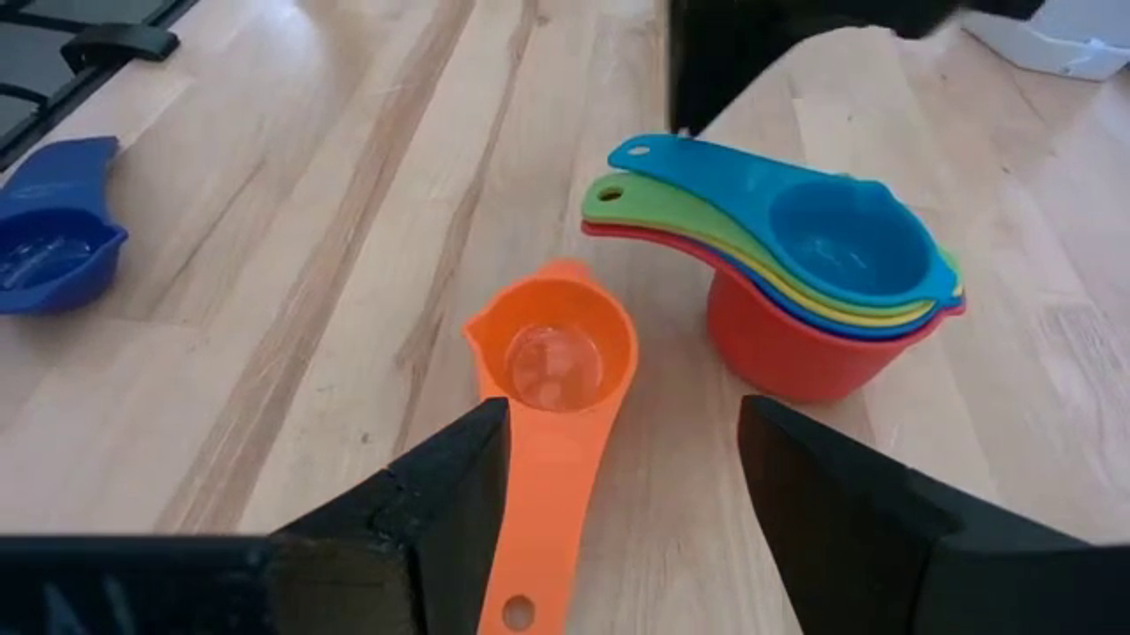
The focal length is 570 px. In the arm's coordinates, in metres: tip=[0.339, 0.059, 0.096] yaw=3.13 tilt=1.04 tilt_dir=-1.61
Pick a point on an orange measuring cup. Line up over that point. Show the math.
Orange measuring cup: at (551, 334)
Where the gripper would land: (583, 573)
Gap right in the image ≈ -0.013 m
Gap up in the image ≈ 0.089 m
Image right, in the arm's axes = (cos(yaw), sin(yaw)) = (cos(3.13), sin(3.13)) = (-1.000, 0.012)
Image up, in the arm's axes = (-sin(yaw), cos(yaw)) = (-0.012, -1.000)
Move = gap right · image right + gap up · image up = -0.013 · (-1.000, 0.012) + 0.089 · (-0.012, -1.000) = (0.012, -0.089) m
Goal = tip + move = (0.339, 0.059) + (0.012, -0.089) = (0.351, -0.030) m
Distance to move = √(0.012² + (-0.089)²) = 0.090 m
Lined up to begin with (within 0.02 m)? 0.090 ≥ 0.02, so no
